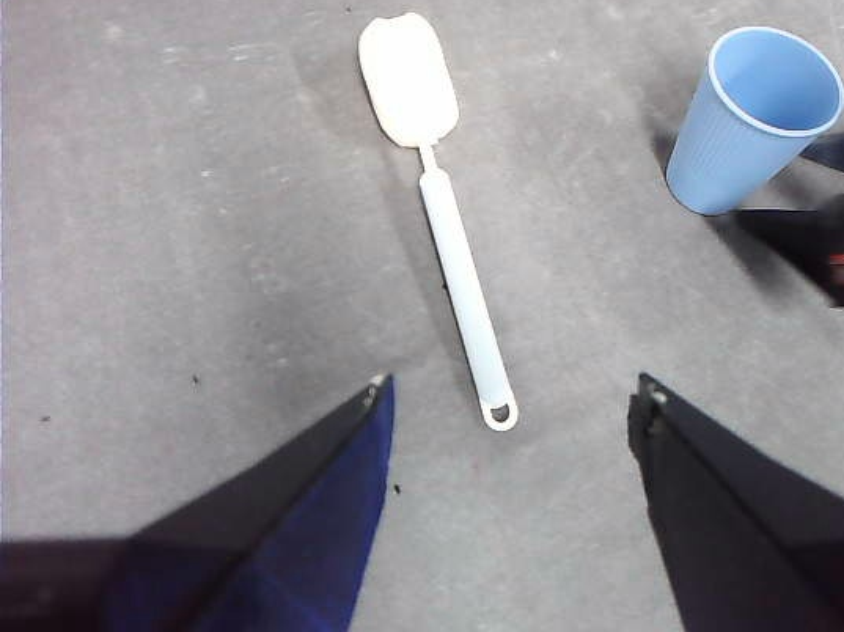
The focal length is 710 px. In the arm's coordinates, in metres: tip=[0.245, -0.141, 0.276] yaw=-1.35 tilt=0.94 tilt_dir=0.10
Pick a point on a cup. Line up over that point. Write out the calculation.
Cup: pixel (770, 93)
Spot straight below the gripper: (435, 600)
Error right in the image: about 0.194 m
Error up in the image: about 0.284 m
Image right, in the arm's axes = (cos(yaw), sin(yaw)) = (cos(-1.35), sin(-1.35)) = (0.219, -0.976)
Image up, in the arm's axes = (-sin(yaw), cos(yaw)) = (0.976, 0.219)
Move = error right * image right + error up * image up = 0.194 * (0.219, -0.976) + 0.284 * (0.976, 0.219) = (0.320, -0.127) m
Target = tip + move = (0.245, -0.141) + (0.320, -0.127) = (0.565, -0.268) m
Length of the move = sqrt(0.320^2 + (-0.127)^2) = 0.344 m
Already lined up (within 0.02 m)? 0.344 >= 0.02, so no
